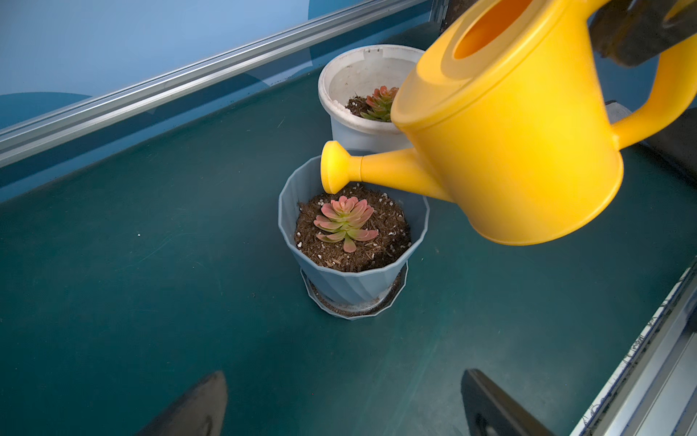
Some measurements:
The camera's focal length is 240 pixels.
Need depth of the succulent seen at (345, 222) from the camera. Roughly is fine.
24 cm

fingers to the white pot seen at (361, 72) how far
Roughly is fine.
35 cm

my fingertips and the ribbed blue-grey pot seen at (354, 283), less than 7.4 cm apart? True or false?
False

